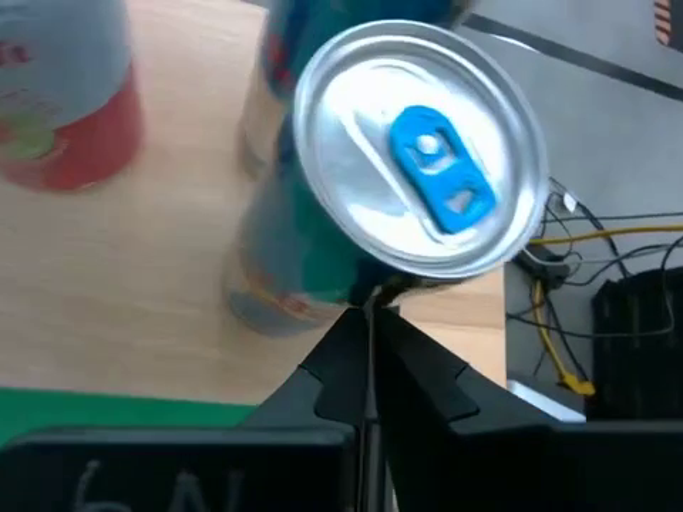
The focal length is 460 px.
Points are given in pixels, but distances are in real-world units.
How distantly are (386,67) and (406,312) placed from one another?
0.289m

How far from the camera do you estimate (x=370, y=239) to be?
79 mm

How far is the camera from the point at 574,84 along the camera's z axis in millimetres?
1760

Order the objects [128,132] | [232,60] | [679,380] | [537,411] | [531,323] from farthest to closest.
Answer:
[531,323] → [679,380] → [232,60] → [128,132] → [537,411]

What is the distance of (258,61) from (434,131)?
0.096m

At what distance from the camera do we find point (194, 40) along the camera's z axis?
22.0cm

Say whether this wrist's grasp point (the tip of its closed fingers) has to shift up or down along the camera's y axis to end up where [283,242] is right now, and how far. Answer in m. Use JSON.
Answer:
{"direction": "up", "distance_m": 0.021}

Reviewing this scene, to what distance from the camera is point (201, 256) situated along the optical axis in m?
0.199

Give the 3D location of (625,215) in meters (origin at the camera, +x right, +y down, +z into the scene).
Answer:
(1.038, -0.149, 1.700)

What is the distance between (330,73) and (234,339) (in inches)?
5.46

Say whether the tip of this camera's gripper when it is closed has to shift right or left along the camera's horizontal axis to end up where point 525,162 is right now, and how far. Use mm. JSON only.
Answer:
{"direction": "right", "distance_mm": 28}

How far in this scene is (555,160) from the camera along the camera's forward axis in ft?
5.391

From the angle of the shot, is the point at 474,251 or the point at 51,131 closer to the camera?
the point at 474,251

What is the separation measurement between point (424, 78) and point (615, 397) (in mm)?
1563

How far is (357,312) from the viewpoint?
10.1 centimetres

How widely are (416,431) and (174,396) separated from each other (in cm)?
14.1

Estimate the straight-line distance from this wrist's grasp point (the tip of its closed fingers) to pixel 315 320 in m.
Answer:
0.036

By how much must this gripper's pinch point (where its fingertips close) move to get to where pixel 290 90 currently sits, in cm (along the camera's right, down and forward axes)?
(-2.5, -7.0, 3.6)

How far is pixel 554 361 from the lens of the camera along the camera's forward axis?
140.8 centimetres

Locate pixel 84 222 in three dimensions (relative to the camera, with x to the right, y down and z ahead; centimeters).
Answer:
(-10.5, -1.4, 18.7)

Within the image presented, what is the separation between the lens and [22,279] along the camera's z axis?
0.176m

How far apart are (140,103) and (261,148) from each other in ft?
0.170

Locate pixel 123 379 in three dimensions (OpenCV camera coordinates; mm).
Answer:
(-86, 48, 180)

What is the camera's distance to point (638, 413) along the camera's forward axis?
4.231ft

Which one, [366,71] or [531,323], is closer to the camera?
[366,71]

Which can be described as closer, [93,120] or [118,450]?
[118,450]

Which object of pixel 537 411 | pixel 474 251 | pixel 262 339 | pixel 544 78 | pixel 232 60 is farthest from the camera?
pixel 544 78
